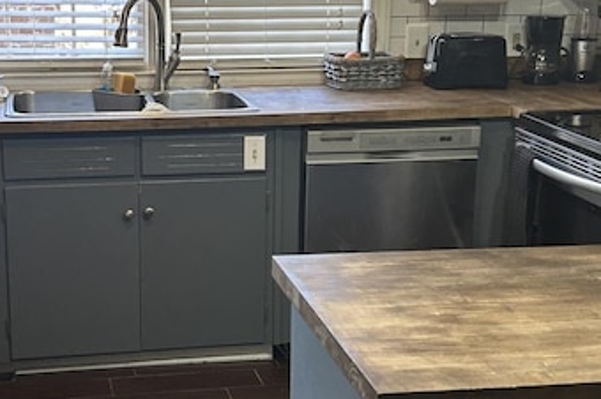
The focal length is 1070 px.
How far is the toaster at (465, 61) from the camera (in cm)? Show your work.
Endpoints: (424, 61), (507, 61)
True size ~ 31.1 cm
Size in pixels = 507 - 424 = 83 px
Distance = focal length * true size / size in pixels = 1070 * 31.1 / 83 = 400.9 cm
